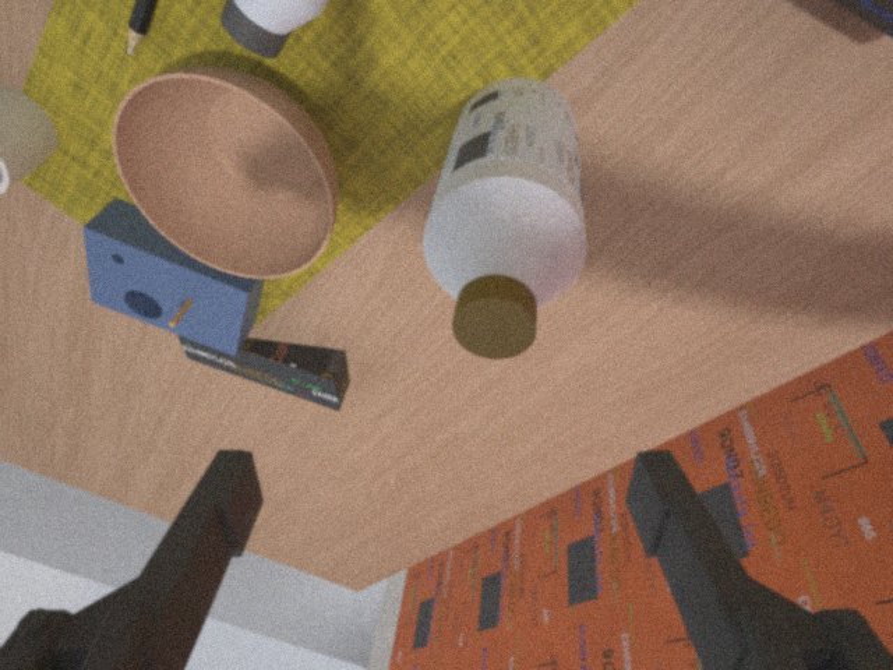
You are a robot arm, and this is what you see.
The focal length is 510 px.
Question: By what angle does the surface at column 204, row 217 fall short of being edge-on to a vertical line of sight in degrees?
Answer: 22

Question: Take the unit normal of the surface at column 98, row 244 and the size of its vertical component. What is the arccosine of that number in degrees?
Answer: 0

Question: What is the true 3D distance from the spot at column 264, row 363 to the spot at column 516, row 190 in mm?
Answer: 316

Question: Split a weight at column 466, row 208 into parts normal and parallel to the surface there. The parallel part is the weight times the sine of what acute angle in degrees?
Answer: 56

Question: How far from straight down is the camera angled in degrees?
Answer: 45

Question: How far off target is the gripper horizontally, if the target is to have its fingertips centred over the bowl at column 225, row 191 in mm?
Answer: 142

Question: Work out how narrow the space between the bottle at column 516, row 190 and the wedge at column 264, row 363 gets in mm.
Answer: 196

